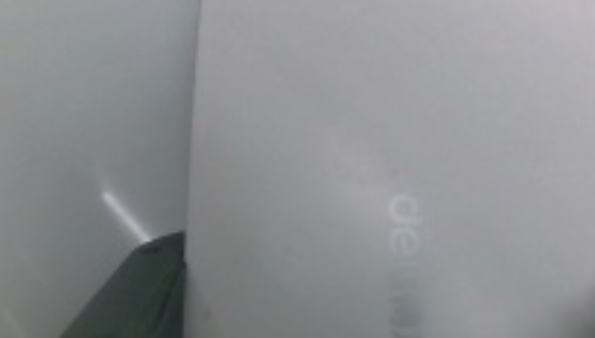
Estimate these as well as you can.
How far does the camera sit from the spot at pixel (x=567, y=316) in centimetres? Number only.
8.1
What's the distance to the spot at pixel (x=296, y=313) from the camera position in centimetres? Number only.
8.3
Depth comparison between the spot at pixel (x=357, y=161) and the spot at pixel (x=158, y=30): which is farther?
spot at pixel (x=158, y=30)
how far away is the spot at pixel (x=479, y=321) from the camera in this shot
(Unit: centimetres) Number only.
8.1
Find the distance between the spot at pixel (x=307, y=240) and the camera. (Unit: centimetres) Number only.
8.6
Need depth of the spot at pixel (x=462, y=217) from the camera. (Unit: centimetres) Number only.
8.5
